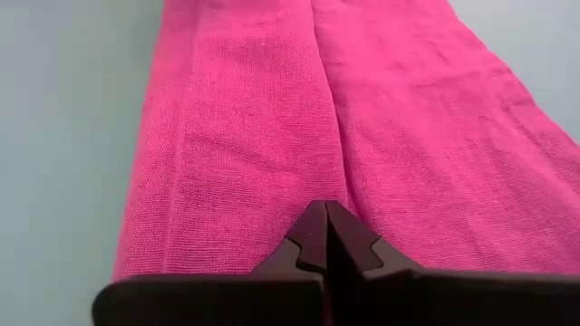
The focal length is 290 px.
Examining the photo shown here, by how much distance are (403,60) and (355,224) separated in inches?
4.96

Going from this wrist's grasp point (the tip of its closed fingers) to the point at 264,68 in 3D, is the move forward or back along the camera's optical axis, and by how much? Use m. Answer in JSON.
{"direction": "forward", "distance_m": 0.035}

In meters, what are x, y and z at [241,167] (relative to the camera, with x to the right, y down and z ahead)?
(-0.019, 0.001, 0.114)

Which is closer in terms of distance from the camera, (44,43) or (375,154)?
(375,154)

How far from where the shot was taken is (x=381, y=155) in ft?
0.429

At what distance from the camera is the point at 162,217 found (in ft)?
0.329

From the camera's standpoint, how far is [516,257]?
0.113 m

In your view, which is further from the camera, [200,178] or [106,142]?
[106,142]

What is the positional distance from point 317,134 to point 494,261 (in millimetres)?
84

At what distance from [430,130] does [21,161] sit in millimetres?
200

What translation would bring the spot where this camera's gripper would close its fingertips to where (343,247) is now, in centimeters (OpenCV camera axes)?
(0.2, 0.2, -3.8)

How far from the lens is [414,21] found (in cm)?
19.5

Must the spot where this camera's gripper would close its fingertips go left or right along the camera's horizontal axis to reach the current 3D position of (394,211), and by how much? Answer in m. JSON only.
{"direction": "right", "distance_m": 0.031}

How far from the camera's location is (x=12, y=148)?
0.473 ft

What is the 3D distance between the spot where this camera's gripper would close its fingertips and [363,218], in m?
0.019

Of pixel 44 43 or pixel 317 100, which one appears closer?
pixel 317 100

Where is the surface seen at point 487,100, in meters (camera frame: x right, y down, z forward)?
(0.105, -0.034, 0.156)

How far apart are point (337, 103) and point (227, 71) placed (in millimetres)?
56

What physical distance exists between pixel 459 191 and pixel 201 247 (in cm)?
10.7

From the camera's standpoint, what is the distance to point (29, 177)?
13.6 centimetres

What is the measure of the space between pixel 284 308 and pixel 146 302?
16mm

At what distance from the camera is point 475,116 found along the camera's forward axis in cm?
15.0

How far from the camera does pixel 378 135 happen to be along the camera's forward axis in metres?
0.137

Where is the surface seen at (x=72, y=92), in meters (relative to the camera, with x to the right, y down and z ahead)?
(-0.125, -0.041, 0.165)

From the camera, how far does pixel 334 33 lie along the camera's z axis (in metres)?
0.178
